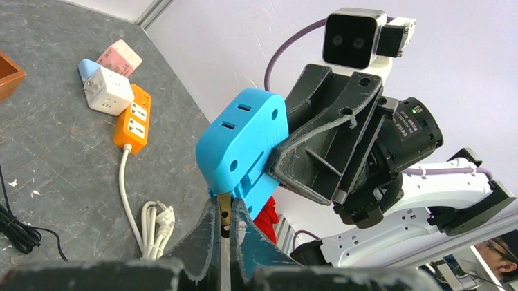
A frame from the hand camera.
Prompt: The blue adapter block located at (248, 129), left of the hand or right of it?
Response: right

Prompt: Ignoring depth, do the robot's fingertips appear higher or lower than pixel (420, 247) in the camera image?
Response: higher

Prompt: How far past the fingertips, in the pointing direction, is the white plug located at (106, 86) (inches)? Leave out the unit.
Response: 12.9

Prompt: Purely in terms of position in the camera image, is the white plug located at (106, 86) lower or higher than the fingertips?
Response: higher

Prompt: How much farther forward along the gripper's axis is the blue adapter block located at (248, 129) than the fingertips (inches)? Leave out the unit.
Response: 0.7

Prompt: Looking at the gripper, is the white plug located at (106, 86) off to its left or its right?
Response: left

